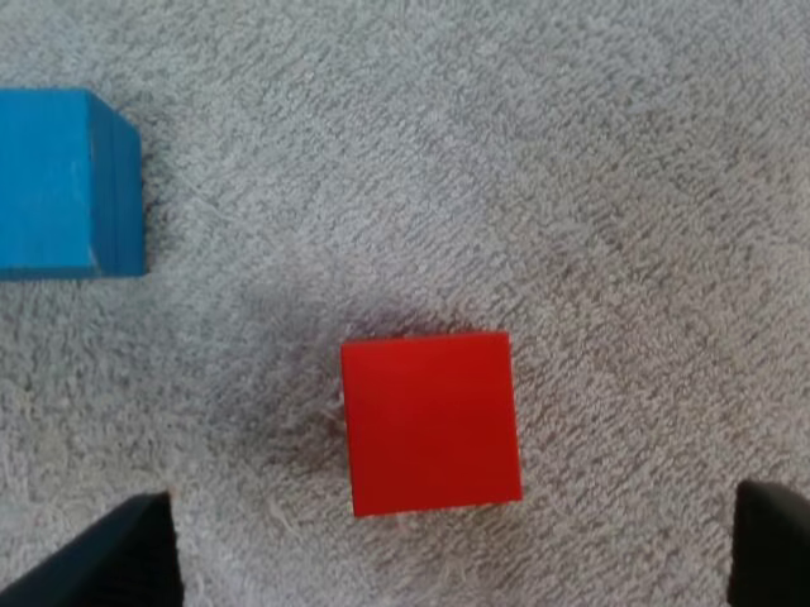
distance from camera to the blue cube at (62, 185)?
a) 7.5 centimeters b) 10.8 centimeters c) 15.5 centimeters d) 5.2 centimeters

c

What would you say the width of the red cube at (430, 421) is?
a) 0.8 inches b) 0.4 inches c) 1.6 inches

c

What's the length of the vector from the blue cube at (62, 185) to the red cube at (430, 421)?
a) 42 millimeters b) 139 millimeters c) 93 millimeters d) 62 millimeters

c

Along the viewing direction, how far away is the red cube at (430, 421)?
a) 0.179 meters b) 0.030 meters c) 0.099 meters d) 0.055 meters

a

